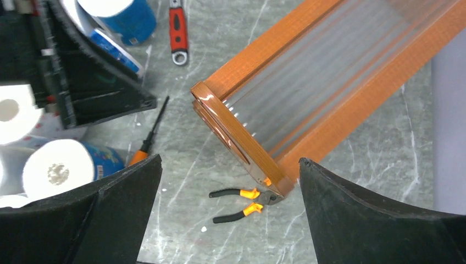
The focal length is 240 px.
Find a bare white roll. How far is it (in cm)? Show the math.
Position in the image: (59, 167)
Edges: (22, 178), (90, 155)
Size in the image = sqrt((90 - 22)^2 + (178 - 155)^2) = 72 px
Physical size: about 11.0 cm
Distance from the camera = focal length * physical size / size in the image = 240 * 11.0 / 72 = 36.7 cm
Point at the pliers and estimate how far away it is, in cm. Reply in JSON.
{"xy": [266, 198], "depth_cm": 44.3}
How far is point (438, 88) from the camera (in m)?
0.48
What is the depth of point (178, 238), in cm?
44.4
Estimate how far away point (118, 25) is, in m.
0.44
